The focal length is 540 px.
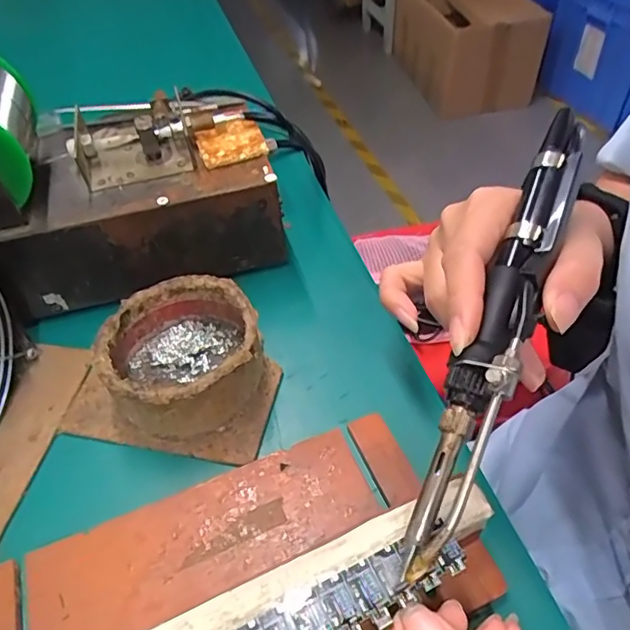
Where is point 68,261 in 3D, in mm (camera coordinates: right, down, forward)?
(-145, -32, 319)

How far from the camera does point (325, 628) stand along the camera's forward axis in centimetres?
18.8

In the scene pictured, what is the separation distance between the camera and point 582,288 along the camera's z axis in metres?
0.209

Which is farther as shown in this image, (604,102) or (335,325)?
(604,102)

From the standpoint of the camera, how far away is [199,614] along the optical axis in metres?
0.195

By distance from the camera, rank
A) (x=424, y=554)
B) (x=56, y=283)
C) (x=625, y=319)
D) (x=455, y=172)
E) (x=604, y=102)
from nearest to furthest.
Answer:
(x=424, y=554), (x=625, y=319), (x=56, y=283), (x=604, y=102), (x=455, y=172)

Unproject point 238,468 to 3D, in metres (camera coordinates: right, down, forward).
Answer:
(-0.038, 0.076, 0.270)

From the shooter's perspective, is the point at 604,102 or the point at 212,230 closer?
the point at 212,230

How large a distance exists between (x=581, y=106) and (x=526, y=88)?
218mm

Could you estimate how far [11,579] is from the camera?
23.9cm

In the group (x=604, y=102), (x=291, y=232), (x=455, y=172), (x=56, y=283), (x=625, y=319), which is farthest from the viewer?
(x=455, y=172)

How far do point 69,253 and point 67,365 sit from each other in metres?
0.066

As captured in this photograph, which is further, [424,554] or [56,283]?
[56,283]

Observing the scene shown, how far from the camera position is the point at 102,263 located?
32.5cm

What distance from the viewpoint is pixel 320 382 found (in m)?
0.305

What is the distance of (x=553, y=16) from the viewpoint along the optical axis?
1895 mm

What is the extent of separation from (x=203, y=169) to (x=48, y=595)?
23.4 centimetres

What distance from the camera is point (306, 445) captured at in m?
0.272

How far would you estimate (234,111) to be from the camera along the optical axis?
14.95 inches

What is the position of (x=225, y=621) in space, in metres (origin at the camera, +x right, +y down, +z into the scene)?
(-0.032, 0.108, 0.192)

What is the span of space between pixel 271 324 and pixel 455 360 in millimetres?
152

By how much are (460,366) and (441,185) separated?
1.970 meters

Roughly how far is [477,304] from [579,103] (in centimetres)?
203.9
